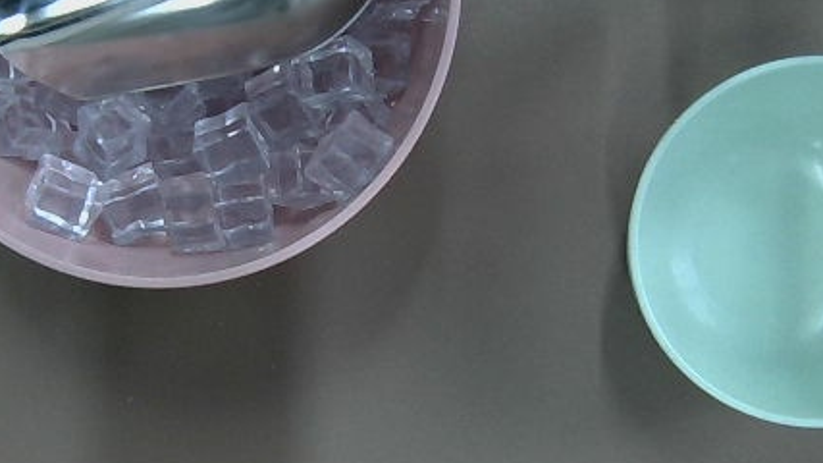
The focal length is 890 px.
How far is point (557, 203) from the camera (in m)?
0.386
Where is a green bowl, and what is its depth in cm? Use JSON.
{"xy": [796, 236], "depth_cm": 37.5}
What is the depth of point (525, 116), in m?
0.387
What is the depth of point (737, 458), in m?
0.382
